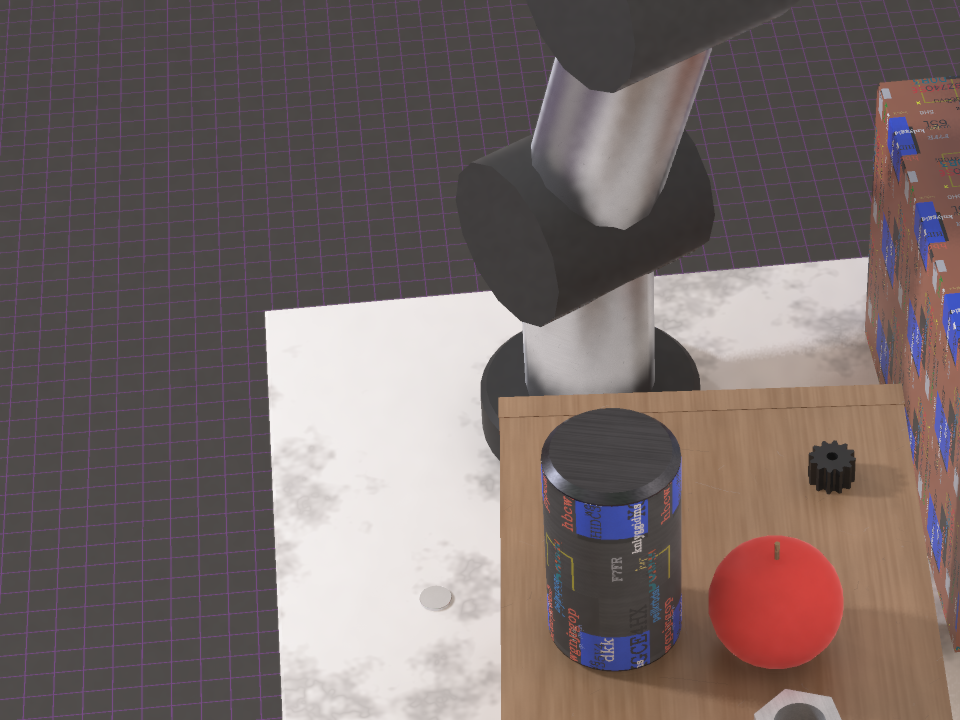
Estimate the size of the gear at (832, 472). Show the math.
Real size ~ 2.5 cm
Edges: (832, 442), (832, 490)
Size in the image = 490 - 442 = 48 px
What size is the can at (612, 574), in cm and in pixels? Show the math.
Real size ~ 13.3 cm
Edges: (610, 408), (614, 671)
Size in the image = sqrt((614 - 610)**2 + (671 - 408)**2) = 263 px
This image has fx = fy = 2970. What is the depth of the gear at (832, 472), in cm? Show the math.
Depth = focal length * real size / size in the image = 2970 * 2.5 / 48 = 154.7 cm
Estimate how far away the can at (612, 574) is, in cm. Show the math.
Depth = focal length * real size / size in the image = 2970 * 13.3 / 263 = 150.2 cm
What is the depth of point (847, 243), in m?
3.399
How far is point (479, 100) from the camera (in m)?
3.636
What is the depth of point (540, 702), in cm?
144.1
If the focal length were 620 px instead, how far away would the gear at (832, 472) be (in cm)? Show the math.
Depth = focal length * real size / size in the image = 620 * 2.5 / 48 = 32.3 cm
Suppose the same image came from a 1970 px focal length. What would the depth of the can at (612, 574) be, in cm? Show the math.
Depth = focal length * real size / size in the image = 1970 * 13.3 / 263 = 99.6 cm
